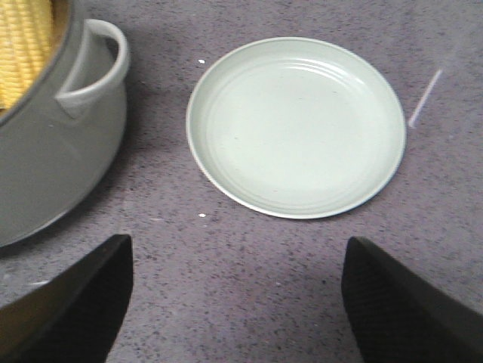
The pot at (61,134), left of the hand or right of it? left
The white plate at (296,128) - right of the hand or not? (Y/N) Y
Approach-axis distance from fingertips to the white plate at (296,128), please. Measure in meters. 0.251 m
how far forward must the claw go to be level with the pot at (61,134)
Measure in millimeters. 151 mm
